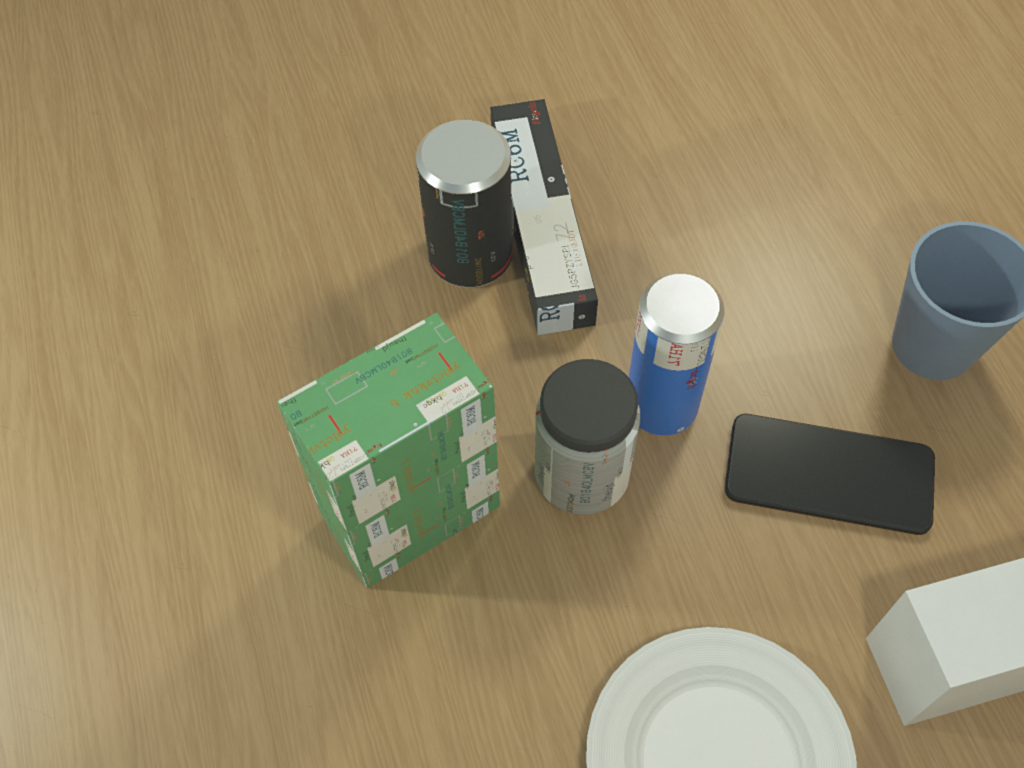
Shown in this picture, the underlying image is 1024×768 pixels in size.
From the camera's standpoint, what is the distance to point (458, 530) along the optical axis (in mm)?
791

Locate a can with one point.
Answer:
[674,350]

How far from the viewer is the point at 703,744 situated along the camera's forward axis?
2.357ft

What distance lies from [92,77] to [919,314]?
71.1cm

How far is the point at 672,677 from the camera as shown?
73.4 cm

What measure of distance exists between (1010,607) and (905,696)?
0.089 m

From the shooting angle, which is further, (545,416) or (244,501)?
(244,501)

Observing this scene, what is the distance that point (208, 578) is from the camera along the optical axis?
0.780m

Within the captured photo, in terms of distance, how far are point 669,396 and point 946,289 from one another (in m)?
0.241

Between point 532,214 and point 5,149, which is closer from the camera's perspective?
point 532,214

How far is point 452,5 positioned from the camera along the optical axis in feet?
3.425

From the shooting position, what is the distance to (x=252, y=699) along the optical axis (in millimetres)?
739

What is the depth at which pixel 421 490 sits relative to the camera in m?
0.705

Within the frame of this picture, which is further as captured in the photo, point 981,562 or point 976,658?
point 981,562

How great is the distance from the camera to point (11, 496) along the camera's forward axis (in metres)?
0.811

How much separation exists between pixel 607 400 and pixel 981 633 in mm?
254

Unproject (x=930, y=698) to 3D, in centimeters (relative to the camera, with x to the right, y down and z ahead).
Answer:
(24.4, 18.4, 67.7)

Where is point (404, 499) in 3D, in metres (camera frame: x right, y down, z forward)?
(-0.065, 0.070, 0.700)
